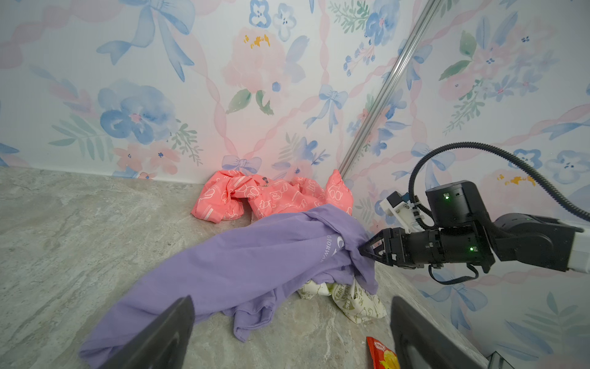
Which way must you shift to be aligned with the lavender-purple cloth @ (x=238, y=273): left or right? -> Confirmed: left.
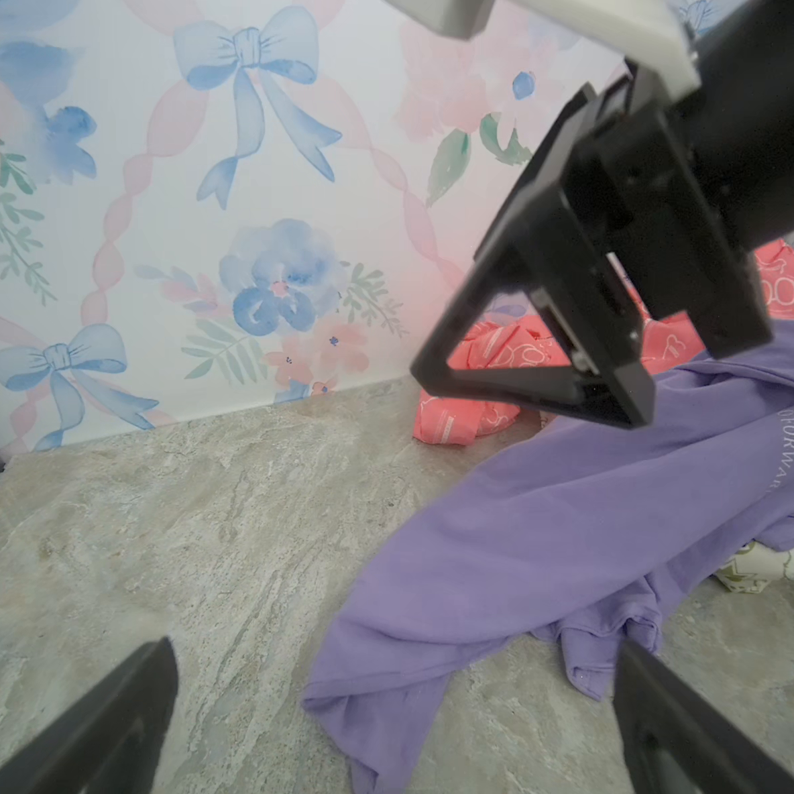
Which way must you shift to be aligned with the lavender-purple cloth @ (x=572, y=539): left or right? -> Confirmed: right.
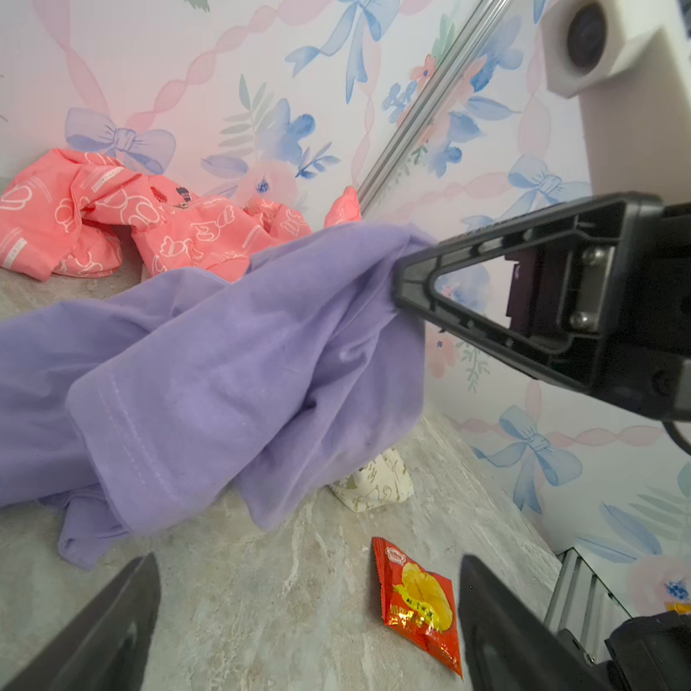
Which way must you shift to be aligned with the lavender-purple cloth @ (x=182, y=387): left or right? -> Confirmed: left.
